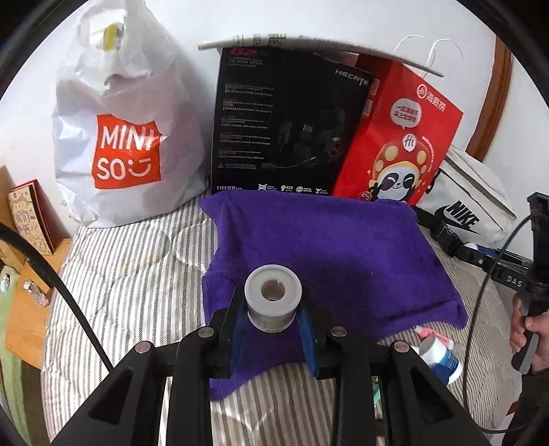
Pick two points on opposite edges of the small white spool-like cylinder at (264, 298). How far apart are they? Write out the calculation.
Actual size ≈ 2.6 cm
Edge pixels: (245, 298), (300, 298)
Size in the image = 300 - 245 = 55 px
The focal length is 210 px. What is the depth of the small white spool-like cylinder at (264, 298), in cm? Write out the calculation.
Distance = focal length · actual size / size in the image = 210 · 2.6 / 55 = 9.9 cm
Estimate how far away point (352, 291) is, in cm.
24.1
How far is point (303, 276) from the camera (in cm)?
24.5
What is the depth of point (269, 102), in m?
0.23
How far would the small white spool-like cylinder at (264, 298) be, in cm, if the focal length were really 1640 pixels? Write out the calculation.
Distance = focal length · actual size / size in the image = 1640 · 2.6 / 55 = 77.5 cm
